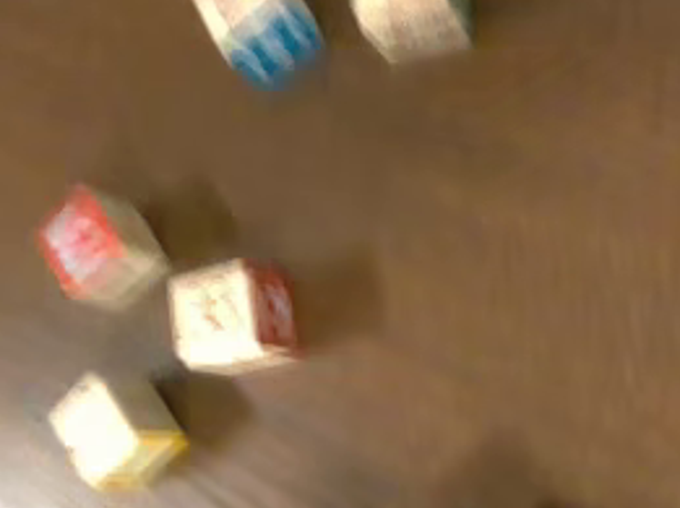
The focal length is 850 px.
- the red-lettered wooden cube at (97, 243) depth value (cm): 31
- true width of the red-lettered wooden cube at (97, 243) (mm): 45
